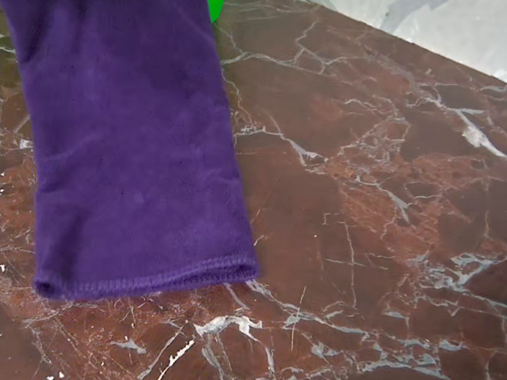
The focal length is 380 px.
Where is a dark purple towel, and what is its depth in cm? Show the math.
Pixel: (140, 213)
Opposite edges: (28, 110), (221, 71)
Size in pixels = sqrt((221 - 28)^2 + (110 - 71)^2) = 197 px
True size ≈ 13.7 cm
Distance = focal length * true size / size in pixels = 380 * 13.7 / 197 = 26.4 cm
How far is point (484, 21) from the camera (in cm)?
39.9
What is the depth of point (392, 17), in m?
0.447
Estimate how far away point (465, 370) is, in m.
0.232
